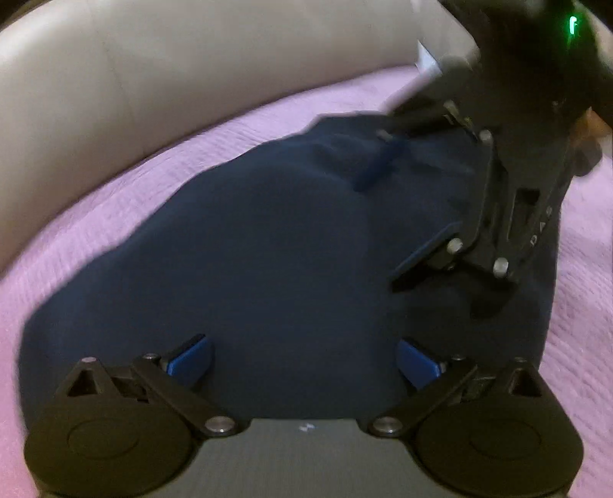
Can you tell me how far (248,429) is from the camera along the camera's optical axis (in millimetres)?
57

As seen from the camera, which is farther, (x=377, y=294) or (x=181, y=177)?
(x=181, y=177)

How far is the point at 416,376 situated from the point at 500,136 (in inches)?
4.48

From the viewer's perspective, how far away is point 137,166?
1.146ft

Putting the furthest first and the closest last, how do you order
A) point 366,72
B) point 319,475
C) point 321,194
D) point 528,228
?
point 366,72 > point 321,194 > point 528,228 > point 319,475

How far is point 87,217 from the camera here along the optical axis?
300 mm

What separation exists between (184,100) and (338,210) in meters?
0.342

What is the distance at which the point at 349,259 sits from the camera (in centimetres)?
17.5

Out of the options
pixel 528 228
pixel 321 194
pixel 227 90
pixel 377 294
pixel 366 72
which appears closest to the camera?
pixel 528 228

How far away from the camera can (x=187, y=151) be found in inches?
13.69

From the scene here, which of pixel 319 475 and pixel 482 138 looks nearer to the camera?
pixel 319 475

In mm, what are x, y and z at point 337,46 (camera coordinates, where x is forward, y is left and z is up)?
(468, -68, 484)

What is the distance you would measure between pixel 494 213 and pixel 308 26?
0.548 meters

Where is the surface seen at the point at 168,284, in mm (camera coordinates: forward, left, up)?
(172, 90, -9)

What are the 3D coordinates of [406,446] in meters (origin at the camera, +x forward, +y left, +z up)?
(0.050, -0.022, -0.038)

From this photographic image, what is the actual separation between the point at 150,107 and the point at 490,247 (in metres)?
0.444

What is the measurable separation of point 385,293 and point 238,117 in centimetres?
41.2

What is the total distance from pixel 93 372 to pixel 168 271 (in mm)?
115

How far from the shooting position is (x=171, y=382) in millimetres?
76

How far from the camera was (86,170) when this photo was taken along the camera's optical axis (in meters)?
0.302

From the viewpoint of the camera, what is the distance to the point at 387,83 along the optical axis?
517 mm

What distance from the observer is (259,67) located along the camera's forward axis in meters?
0.406

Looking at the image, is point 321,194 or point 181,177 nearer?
point 321,194
